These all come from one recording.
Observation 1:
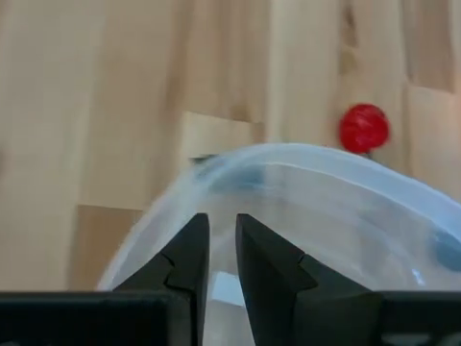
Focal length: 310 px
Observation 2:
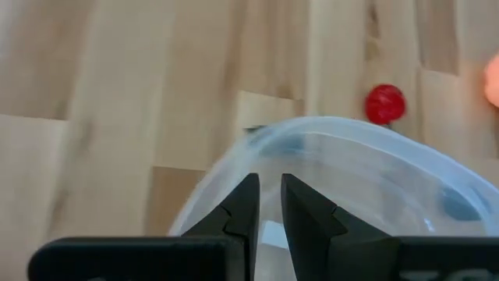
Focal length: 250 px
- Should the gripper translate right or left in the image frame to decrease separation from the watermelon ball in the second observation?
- Right.
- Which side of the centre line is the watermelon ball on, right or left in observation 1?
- Right.
